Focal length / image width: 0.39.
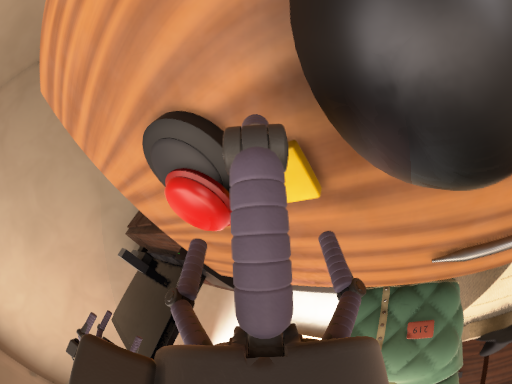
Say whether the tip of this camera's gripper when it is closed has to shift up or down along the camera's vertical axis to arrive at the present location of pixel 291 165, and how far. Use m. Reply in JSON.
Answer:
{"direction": "up", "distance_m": 0.032}

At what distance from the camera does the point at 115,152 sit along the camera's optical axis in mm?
237

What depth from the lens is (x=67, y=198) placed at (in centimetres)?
127.1

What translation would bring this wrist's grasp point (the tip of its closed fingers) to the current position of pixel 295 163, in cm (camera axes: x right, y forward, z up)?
(2.4, 0.2, 3.3)

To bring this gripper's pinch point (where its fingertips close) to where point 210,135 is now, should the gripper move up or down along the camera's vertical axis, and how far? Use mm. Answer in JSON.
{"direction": "up", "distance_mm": 55}

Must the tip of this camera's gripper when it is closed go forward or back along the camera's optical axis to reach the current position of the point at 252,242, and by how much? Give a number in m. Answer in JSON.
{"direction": "back", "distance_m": 0.093}

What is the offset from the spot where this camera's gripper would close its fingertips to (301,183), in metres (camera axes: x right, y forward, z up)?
(0.031, 0.013, 0.020)

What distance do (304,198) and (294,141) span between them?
0.05m

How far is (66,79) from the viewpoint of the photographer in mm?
154

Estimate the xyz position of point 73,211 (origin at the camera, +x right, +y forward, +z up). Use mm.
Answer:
(-1726, 1305, -184)

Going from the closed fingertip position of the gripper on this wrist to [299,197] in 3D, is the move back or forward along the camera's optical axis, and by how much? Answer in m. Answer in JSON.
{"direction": "forward", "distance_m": 0.025}

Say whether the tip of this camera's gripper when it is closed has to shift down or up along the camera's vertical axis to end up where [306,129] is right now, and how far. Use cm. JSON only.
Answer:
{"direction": "up", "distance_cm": 5.5}

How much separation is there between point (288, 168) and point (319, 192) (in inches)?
1.29

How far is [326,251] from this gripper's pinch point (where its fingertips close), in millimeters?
55

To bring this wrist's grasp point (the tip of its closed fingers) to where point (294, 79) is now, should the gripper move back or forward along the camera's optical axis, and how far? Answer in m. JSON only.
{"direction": "back", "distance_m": 0.030}

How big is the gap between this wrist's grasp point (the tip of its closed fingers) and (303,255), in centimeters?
15.5

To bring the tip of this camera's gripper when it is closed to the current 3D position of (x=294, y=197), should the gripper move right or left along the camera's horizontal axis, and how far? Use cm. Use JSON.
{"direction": "right", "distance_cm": 2.8}

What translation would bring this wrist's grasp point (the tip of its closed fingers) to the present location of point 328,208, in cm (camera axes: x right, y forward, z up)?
(6.3, 4.0, -0.2)

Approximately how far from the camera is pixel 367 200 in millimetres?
148

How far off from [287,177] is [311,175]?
0.71 inches
